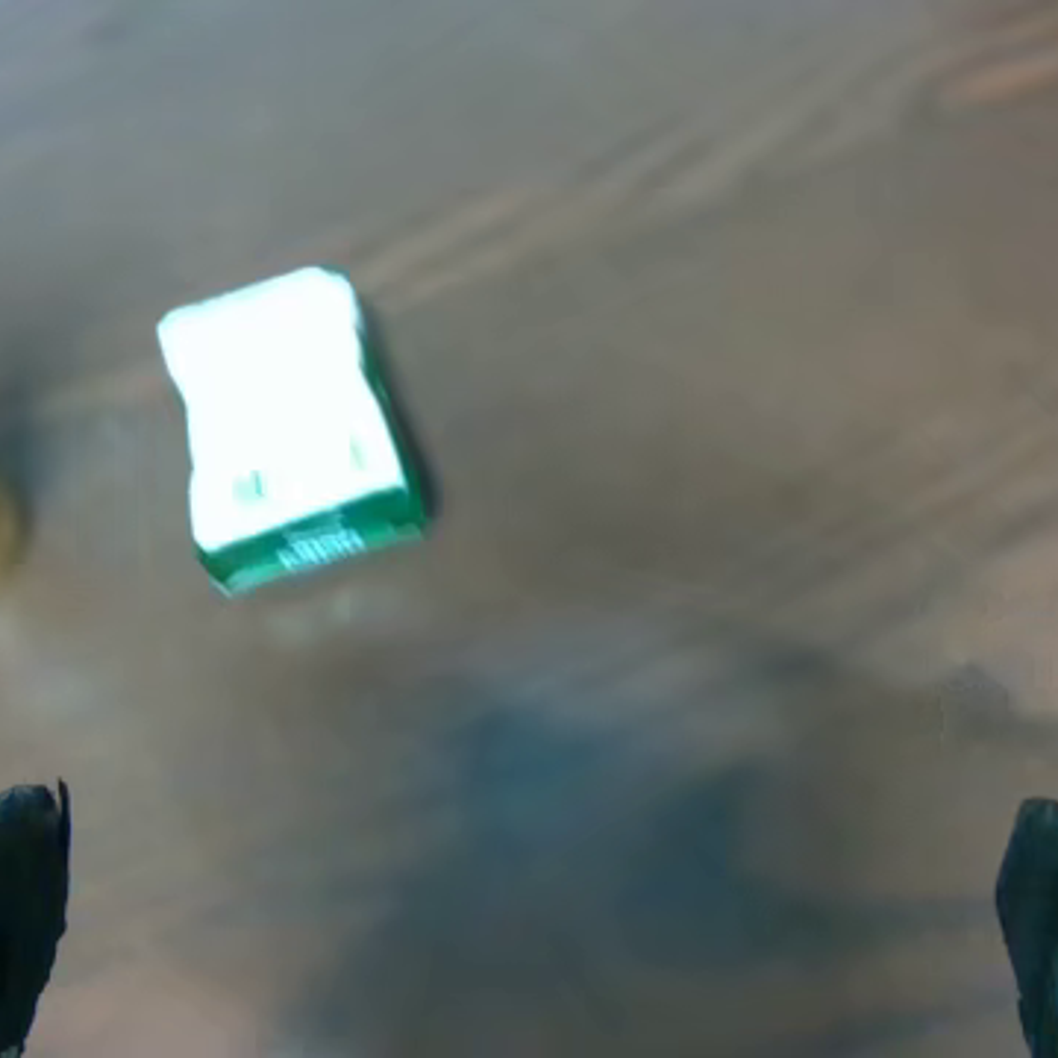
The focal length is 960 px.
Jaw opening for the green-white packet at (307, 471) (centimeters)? 5.3 cm
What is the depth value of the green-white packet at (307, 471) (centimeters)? 23.9 cm
